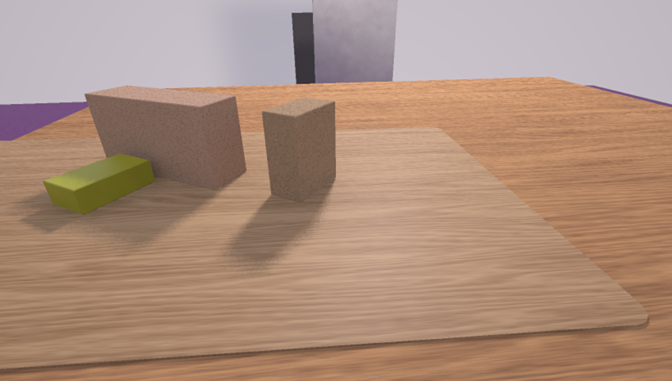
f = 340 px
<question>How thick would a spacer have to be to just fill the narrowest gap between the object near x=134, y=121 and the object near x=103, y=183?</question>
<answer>0.7 centimetres</answer>
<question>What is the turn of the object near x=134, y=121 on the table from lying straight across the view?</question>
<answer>24°</answer>
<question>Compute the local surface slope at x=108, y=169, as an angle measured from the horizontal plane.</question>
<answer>0°</answer>
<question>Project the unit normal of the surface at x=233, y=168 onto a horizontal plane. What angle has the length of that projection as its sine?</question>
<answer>90°</answer>
